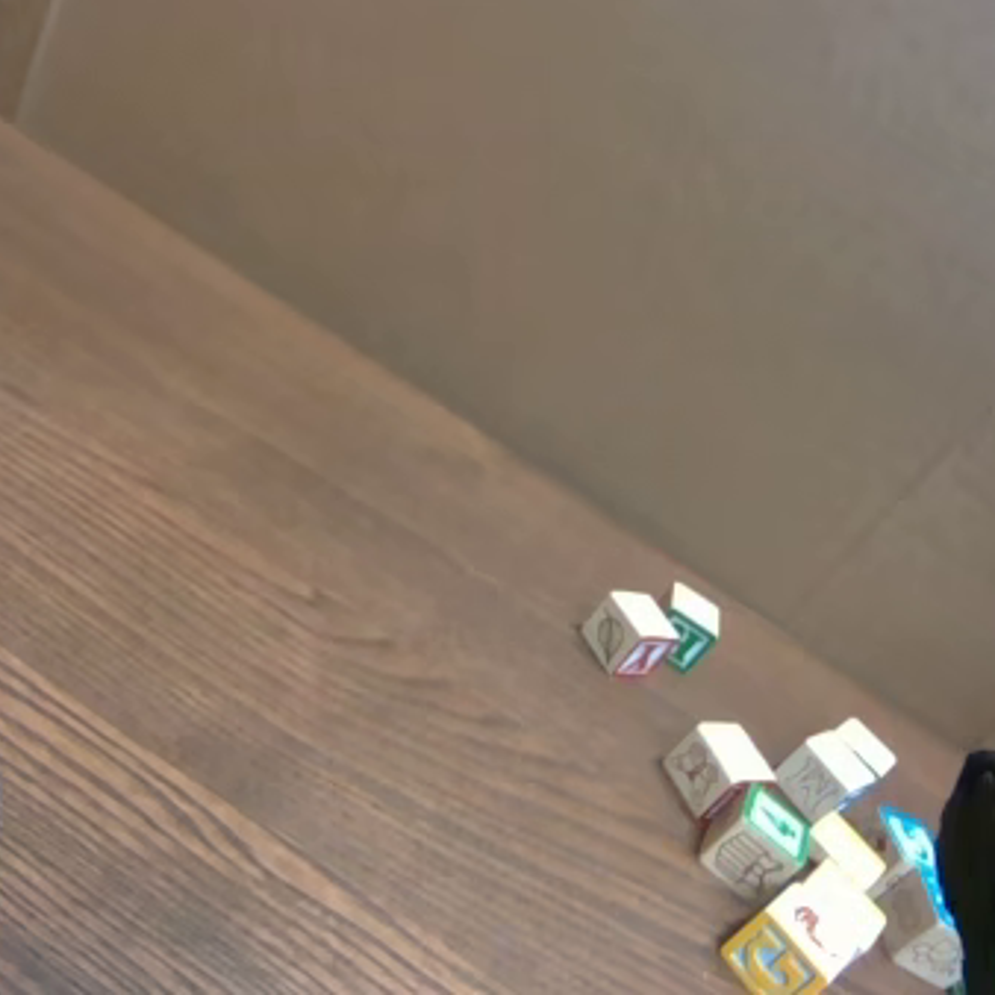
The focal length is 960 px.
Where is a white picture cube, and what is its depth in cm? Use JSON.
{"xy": [716, 763], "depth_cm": 41.1}
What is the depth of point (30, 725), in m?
0.284
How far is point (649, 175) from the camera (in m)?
0.571
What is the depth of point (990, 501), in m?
0.571
